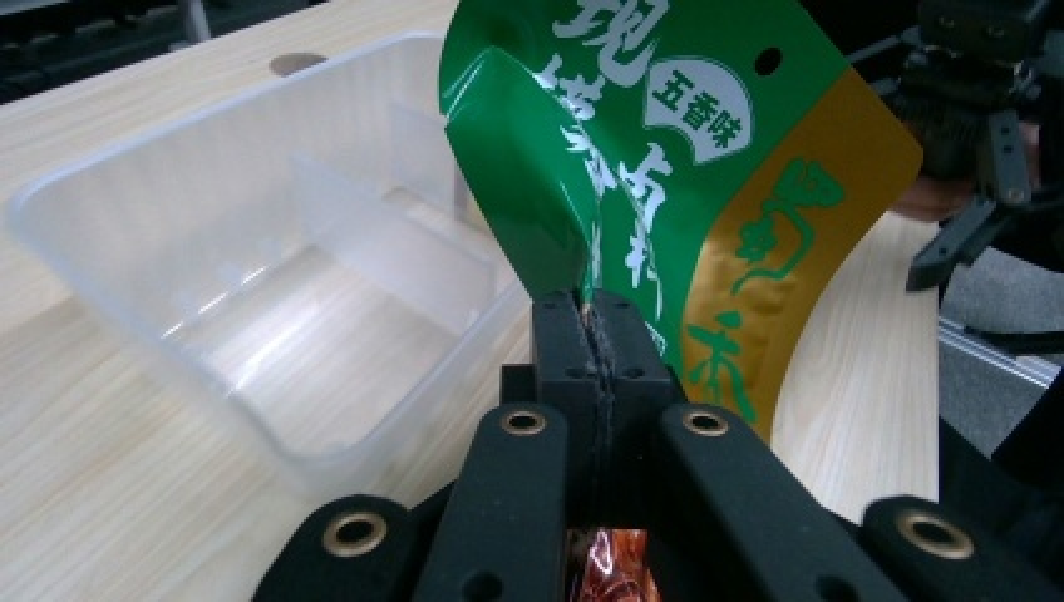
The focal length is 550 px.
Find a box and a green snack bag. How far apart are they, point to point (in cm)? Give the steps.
Box: pixel (267, 237), depth ≈ 28.8 cm
Green snack bag: pixel (686, 154), depth ≈ 14.7 cm
Difference across the image ≈ 18.2 cm
Depth difference = 28.8 - 14.7 = 14.1 cm
Straight-line distance = √(difference across the image² + depth difference²) = √(18.2² + 14.1²) = 23.0 cm
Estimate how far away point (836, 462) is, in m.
0.27
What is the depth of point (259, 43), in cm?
47.2
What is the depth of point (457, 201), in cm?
34.2
